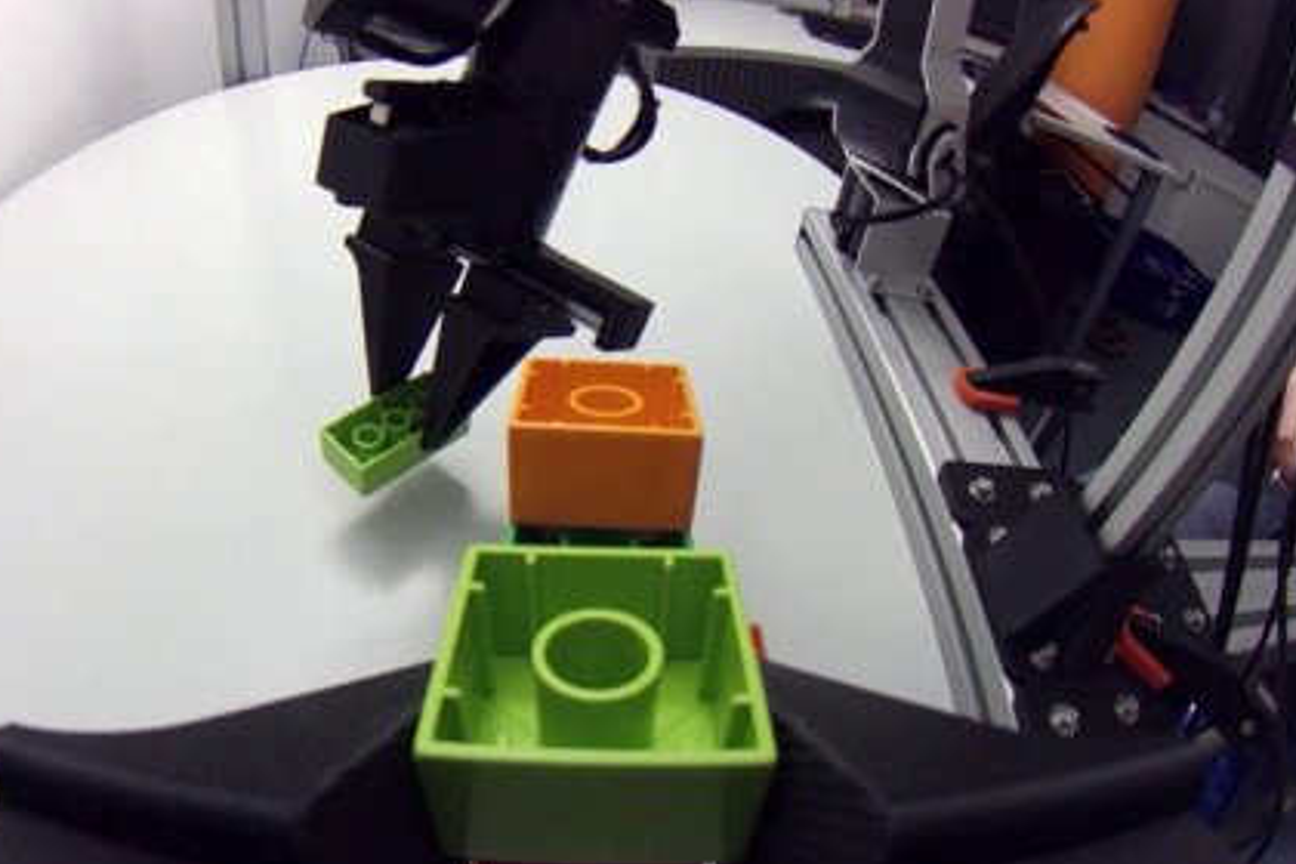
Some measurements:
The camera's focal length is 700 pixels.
Prompt: need width of the orange brick seen at (603, 415)
Response: The width of the orange brick seen at (603, 415) is 1.2 inches.

